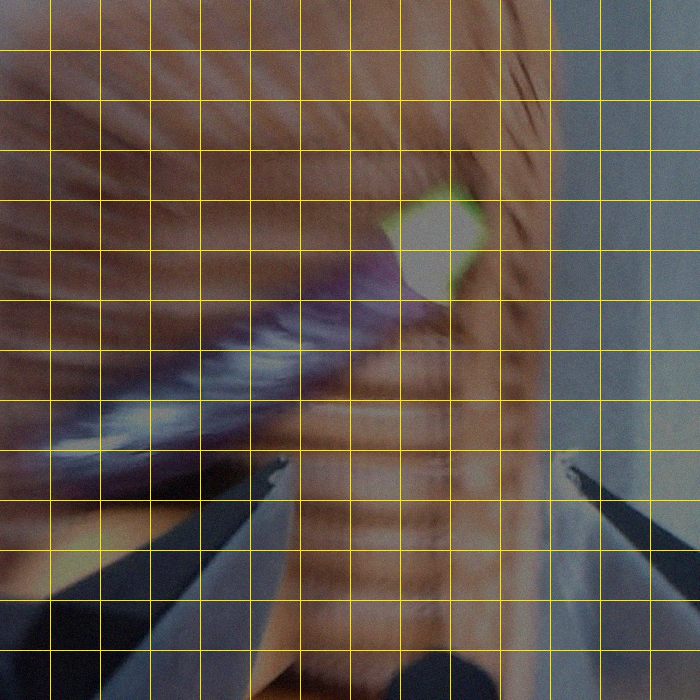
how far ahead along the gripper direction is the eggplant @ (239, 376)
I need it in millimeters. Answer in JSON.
{"answer_mm": 79}

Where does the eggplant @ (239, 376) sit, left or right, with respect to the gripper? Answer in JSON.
{"answer": "left"}

